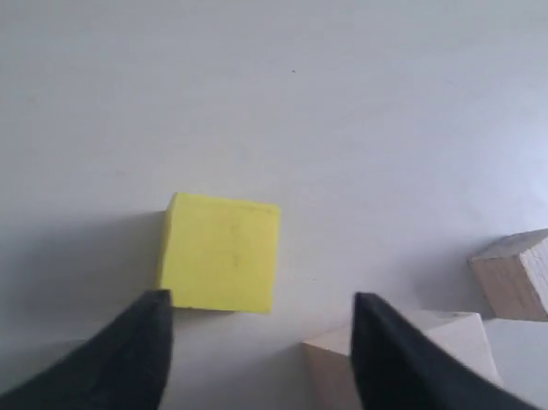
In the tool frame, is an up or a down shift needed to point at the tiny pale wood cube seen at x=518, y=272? down
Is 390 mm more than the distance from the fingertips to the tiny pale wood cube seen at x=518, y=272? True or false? true
